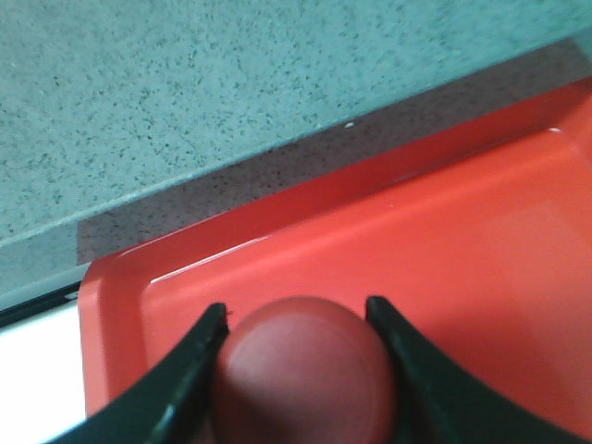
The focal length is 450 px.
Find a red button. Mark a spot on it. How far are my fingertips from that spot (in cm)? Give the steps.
Where the fingertips would meet: at (304, 336), depth ~ 11.7 cm
Red button: at (305, 370), depth ~ 8.2 cm
Ahead = object depth - fingertip depth = 8.2 - 11.7 = -3.5 cm
Right of the fingertips ~ -0.1 cm
Down from the fingertips ~ -0.3 cm
Straight-line distance = sqrt(ahead**2 + right**2 + down**2) = sqrt((-3.5)**2 + (-0.1)**2 + (-0.3)**2) = 3.5 cm
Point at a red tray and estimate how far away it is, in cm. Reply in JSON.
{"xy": [481, 240], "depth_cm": 26.4}
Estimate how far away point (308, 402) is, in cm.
7.9
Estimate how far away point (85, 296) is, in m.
0.269
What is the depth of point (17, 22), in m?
0.297
